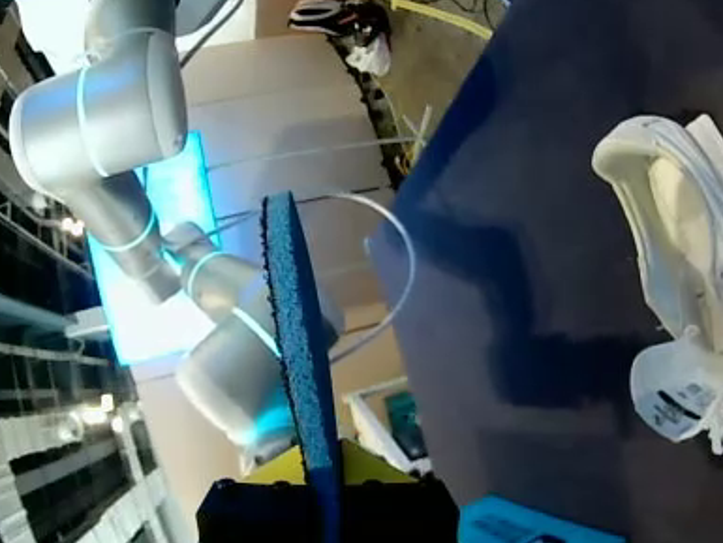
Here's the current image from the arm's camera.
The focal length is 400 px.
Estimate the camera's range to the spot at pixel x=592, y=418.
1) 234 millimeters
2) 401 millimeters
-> 2
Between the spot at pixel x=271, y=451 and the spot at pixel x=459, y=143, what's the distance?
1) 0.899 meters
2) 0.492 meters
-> 2
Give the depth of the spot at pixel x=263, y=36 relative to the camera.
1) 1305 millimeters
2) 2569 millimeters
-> 2
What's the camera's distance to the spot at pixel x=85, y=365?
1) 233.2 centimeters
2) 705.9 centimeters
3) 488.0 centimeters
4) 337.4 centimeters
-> 3
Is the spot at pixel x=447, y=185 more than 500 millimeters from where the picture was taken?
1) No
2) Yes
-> 2
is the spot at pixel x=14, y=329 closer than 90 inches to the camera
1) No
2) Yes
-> 1
